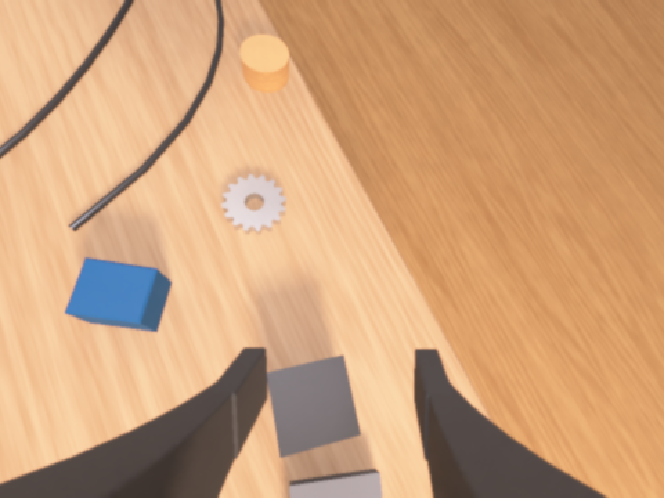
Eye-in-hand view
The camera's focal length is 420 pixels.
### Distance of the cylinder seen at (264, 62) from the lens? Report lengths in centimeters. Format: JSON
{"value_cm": 31}

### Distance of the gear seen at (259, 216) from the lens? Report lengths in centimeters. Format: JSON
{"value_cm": 28}

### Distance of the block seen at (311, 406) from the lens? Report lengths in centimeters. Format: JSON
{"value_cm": 22}

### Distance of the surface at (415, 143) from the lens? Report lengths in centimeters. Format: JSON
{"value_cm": 132}

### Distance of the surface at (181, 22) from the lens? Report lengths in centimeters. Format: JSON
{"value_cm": 34}

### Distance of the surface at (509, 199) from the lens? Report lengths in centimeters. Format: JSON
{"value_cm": 128}

